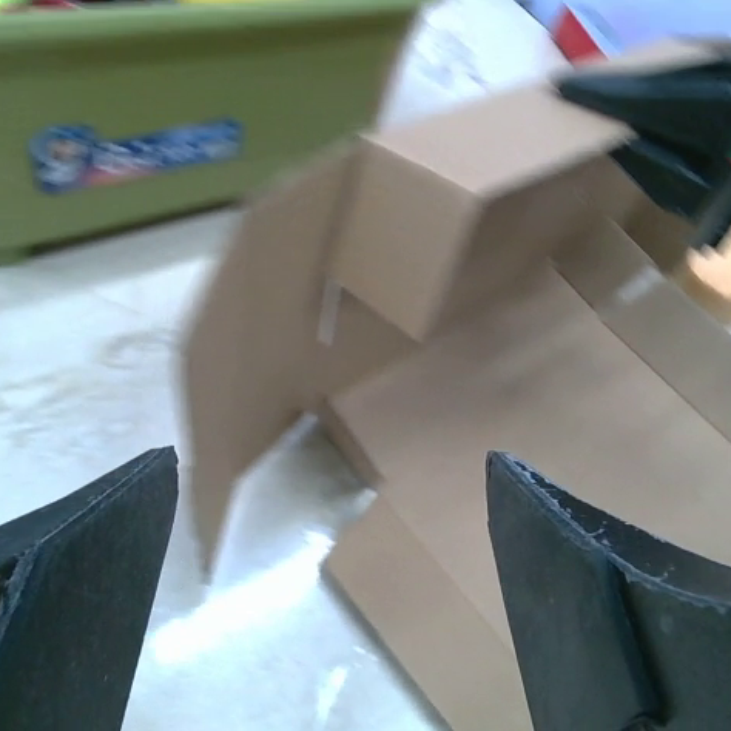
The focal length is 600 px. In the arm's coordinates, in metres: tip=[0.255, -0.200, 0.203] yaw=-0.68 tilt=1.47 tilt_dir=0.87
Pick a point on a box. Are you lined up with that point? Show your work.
Box: at (529, 306)
Where the gripper would land if it went straight down: (261, 631)
Offset right in the image ≈ 0.185 m
Offset up in the image ≈ 0.246 m
Image right, in the arm's axes = (cos(yaw), sin(yaw)) = (cos(-0.68), sin(-0.68)) = (0.778, -0.629)
Image up, in the arm's axes = (-sin(yaw), cos(yaw)) = (0.629, 0.778)
Move = offset right · image right + offset up · image up = 0.185 · (0.778, -0.629) + 0.246 · (0.629, 0.778) = (0.299, 0.075) m
New position = tip + move = (0.255, -0.200) + (0.299, 0.075) = (0.554, -0.125) m
Length of the move = √(0.299² + 0.075²) = 0.308 m
Lined up (within 0.02 m)? 0.308 ≥ 0.02, so no
